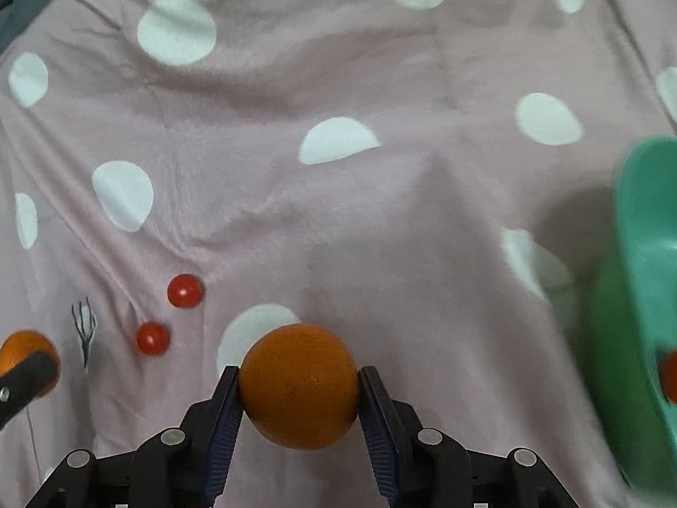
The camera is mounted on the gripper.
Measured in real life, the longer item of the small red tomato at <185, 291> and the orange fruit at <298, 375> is the orange fruit.
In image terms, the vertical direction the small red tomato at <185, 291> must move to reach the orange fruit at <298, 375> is down.
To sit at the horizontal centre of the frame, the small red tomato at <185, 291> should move right.
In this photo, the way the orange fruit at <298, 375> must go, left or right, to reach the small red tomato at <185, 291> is left.
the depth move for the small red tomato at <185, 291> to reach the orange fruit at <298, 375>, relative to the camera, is closer
